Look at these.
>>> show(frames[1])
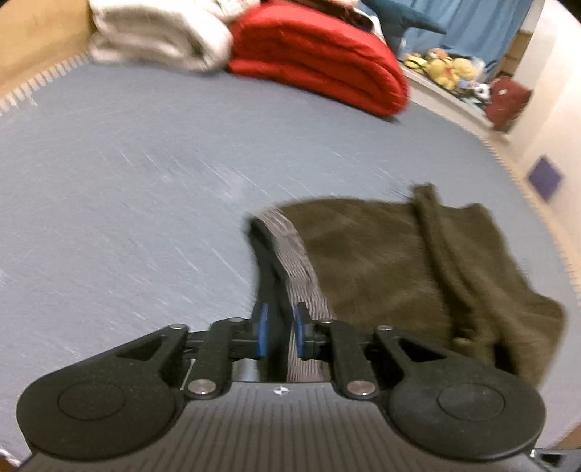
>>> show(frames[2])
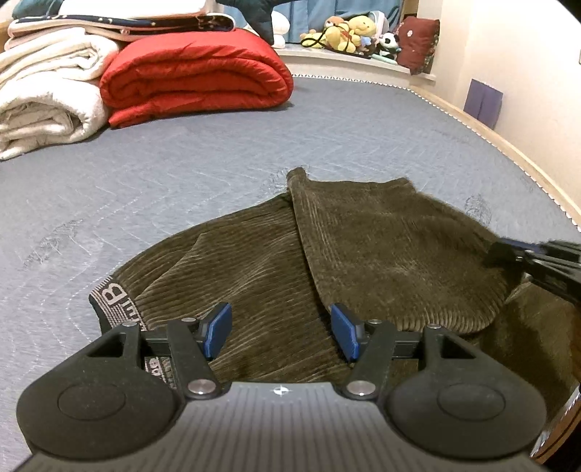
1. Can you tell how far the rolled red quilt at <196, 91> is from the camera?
Looks like 26.2 inches.
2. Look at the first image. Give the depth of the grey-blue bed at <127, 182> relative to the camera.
Depth: 13.9 inches.
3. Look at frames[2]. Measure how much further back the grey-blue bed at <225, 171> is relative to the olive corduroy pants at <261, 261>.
Estimated 6.9 inches.
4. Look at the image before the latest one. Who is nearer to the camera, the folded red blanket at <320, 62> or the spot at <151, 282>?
The spot at <151, 282>, it seems.
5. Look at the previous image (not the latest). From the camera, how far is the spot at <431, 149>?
31.5 inches.
